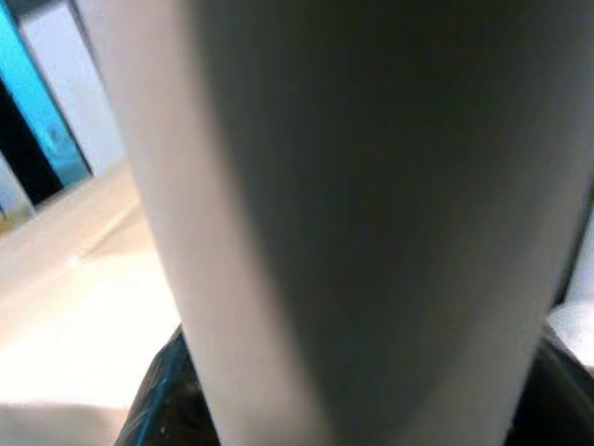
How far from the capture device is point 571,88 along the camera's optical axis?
0.141ft

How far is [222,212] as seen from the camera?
0.137 feet

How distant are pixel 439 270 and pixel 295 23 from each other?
30mm

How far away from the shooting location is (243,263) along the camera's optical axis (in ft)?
0.14

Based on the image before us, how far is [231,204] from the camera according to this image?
0.04 m

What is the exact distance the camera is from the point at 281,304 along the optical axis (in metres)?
0.04

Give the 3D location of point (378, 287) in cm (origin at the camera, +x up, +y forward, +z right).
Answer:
(-0.7, 4.4, 0.9)

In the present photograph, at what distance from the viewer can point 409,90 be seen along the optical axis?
3.5 cm

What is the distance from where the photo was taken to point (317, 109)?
0.04m

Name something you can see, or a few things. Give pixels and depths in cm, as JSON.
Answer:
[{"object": "leg", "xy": [376, 202], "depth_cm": 3.9}]

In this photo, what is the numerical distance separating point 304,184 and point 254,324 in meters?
0.02

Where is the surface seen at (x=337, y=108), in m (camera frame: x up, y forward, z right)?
(0.010, 0.035, 0.004)

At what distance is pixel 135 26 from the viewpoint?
3.6cm

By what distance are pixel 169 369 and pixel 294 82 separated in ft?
0.16

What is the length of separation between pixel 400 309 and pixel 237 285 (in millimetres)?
19
